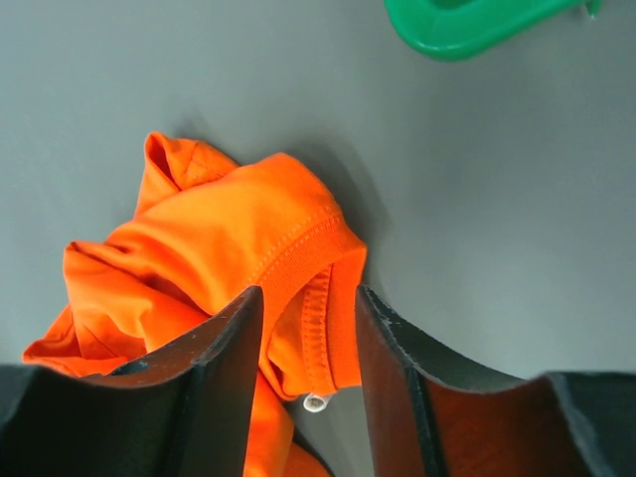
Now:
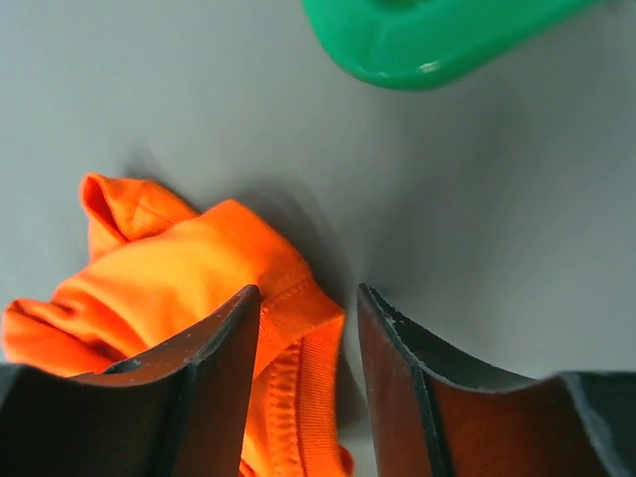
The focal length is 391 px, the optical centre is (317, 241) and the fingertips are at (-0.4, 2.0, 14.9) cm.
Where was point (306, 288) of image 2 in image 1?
[336, 222]
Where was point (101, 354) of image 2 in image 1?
[153, 288]
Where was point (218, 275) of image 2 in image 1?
[263, 215]
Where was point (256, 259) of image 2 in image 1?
[297, 200]
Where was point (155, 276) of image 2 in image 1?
[207, 217]
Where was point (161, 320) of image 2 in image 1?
[213, 252]
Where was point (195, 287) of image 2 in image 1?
[243, 225]
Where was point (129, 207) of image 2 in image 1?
[184, 161]
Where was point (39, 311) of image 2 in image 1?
[96, 250]
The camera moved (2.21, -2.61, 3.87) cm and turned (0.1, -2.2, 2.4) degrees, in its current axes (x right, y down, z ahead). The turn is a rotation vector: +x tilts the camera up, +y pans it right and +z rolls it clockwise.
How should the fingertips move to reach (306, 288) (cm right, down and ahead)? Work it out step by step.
In image 1: (336, 222)
Lens distortion: small
Without the rotation = (336, 222) rotated by (-0.1, 2.2, -2.4) degrees = (350, 222)
Parallax in y = 222 - 288 = -66 px
Pixels from centre = 222 - 241 = -19 px
Depth = (focal length * move down - pixels from centre * move ahead) / parallax = (391 * (-2.61) - (-19) * 3.87) / (-66) = (-1020.51 - (-73.53)) / (-66) = -946.98 / (-66) = 14.3 cm
Right of the camera = (x - centre x) * depth / focal length = (306 - 317) * 14.3 / 391 = -0.4 cm
Down from the camera = (y - centre y) * depth / focal length = (288 - 241) * 14.3 / 391 = 1.7 cm
Offset = (right, down, depth) - fingertips = (-0.4, 1.7, 14.3) - (-0.4, 2.0, 14.9) = (0.0, -0.3, -0.6) cm
If I closed now, would that point be between the fingertips? yes
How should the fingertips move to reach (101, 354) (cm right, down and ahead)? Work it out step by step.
In image 1: (153, 288)
Lens distortion: small
Without the rotation = (153, 288) rotated by (-0.1, 2.2, -2.4) degrees = (172, 294)
Parallax in x = 172 - 101 = 71 px
Pixels from centre = 172 - 317 = -145 px
Depth = (focal length * move right - pixels from centre * move ahead) / parallax = (391 * 2.21 - (-145) * 3.87) / 71 = (864.11 - (-561.15)) / 71 = 1425.26 / 71 = 20.1 cm
Right of the camera ≈ -11.3 cm
Down from the camera ≈ 5.8 cm
Offset = (right, down, depth) - fingertips = (-11.3, 5.8, 20.1) - (-0.4, 2.0, 14.9) = (-10.9, 3.8, 5.2) cm
If I closed now, would that point be between the fingertips? no
